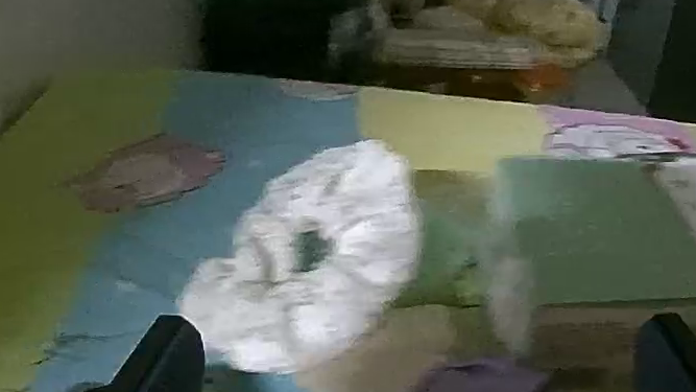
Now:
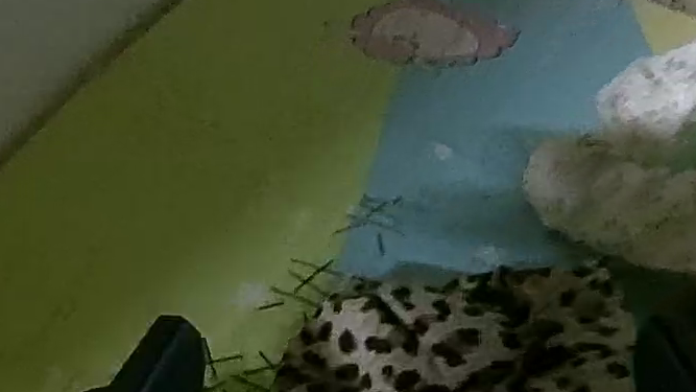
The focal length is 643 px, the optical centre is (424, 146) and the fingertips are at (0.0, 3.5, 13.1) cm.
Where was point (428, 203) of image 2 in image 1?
[106, 333]
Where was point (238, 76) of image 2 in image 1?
out of view
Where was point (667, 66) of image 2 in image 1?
[282, 184]
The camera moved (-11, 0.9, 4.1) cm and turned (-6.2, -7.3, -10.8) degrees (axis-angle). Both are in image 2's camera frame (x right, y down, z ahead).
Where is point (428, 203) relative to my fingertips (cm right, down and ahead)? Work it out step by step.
In image 1: (106, 333)
Lens distortion: too large to triangulate
Estimated depth ≈ 21.4 cm
Right of the camera = (x - centre x) * depth / focal length = (428 - 424) * 21.4 / 643 = 0.1 cm
Down from the camera = (y - centre y) * depth / focal length = (203 - 146) * 21.4 / 643 = 1.9 cm
Offset = (right, down, depth) - fingertips = (0.1, 1.9, 21.4) - (0.0, 3.5, 13.1) = (0.1, -1.6, 8.3) cm
Between the fingers? no
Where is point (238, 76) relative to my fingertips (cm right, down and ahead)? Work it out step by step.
In image 1: out of view, so can't triangulate
Estimated depth ≈ 24.9 cm
Right of the camera ≈ -7.5 cm
Down from the camera ≈ -2.8 cm
Offset = (right, down, depth) - fingertips = (-7.5, -2.8, 24.9) - (0.0, 3.5, 13.1) = (-7.5, -6.3, 11.8) cm
Between the fingers? no
